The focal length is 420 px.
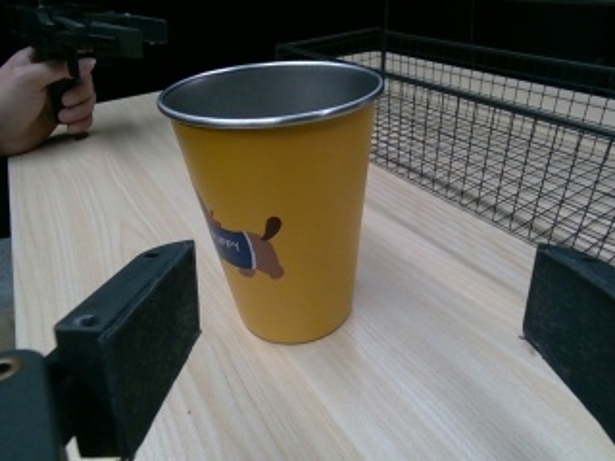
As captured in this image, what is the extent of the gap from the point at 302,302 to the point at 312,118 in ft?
0.28

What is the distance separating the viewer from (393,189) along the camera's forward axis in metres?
0.32

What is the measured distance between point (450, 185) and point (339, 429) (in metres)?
0.22

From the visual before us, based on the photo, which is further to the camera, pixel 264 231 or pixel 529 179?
pixel 529 179

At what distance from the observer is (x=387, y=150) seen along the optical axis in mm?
378

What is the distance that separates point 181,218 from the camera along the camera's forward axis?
0.30m

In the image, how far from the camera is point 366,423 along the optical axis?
0.16m

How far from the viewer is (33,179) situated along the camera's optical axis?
0.38 m

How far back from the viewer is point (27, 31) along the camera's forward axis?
368mm

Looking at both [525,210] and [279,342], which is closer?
[279,342]

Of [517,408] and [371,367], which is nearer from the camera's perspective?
[517,408]

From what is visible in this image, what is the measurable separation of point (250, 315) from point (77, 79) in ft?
1.19

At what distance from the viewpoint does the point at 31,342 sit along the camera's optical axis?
0.688ft

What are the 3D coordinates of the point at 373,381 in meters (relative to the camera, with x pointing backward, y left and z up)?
(-0.177, -0.029, -0.065)

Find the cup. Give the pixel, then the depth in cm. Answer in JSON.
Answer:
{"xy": [273, 193], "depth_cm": 14.4}

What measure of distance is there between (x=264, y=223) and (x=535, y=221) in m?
0.20

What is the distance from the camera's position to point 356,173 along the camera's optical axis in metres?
0.16

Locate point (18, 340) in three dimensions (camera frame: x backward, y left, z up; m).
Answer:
(-0.212, 0.145, -0.056)
